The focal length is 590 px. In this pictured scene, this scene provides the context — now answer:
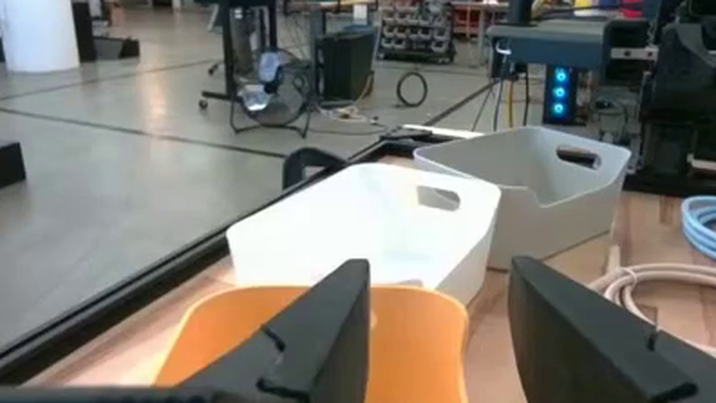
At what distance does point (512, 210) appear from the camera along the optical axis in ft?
1.431

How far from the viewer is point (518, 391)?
0.307 m

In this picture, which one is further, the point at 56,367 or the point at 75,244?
the point at 75,244

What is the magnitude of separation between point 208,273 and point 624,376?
414 mm

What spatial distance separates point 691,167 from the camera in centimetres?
63.4

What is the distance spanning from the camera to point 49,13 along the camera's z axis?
4317mm

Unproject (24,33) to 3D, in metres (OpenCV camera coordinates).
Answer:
(-2.409, -1.222, 4.286)

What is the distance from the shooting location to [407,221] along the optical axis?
466 mm

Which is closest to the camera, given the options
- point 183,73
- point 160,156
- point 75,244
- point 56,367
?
point 56,367

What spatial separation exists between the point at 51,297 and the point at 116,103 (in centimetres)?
207.9

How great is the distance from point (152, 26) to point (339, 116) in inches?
107.84

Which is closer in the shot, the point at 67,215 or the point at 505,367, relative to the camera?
the point at 505,367

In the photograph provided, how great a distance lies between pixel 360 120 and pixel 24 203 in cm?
164.8

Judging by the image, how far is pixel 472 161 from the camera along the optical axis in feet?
1.857

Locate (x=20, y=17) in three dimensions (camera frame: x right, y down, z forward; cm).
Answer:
(-240.8, -132.5, 423.2)

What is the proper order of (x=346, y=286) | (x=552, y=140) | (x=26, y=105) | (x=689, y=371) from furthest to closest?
(x=26, y=105), (x=552, y=140), (x=346, y=286), (x=689, y=371)

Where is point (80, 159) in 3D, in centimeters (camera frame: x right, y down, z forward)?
(-136.2, -20.8, 293.8)

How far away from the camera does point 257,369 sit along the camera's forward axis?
2.61 inches

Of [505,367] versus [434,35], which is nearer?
[505,367]

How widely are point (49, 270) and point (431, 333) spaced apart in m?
2.050

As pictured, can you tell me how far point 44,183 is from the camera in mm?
2696

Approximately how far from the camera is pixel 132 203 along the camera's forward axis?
244.6 centimetres

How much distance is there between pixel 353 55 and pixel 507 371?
3.532 metres
